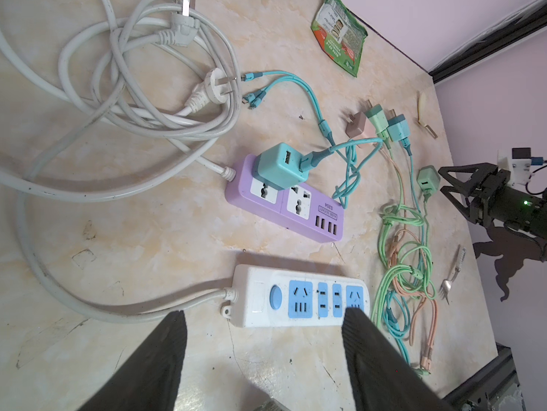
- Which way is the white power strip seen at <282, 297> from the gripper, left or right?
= right
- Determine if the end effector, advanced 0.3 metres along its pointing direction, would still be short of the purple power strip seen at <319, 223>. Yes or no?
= no
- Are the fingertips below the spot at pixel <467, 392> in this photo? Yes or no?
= no
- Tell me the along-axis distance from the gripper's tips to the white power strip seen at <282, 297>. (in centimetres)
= 11
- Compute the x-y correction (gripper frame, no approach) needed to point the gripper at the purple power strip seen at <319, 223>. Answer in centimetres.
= 7 to the right and 9 down
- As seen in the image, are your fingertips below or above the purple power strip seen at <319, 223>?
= below
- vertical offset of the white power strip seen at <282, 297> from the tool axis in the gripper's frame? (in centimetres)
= 12 down
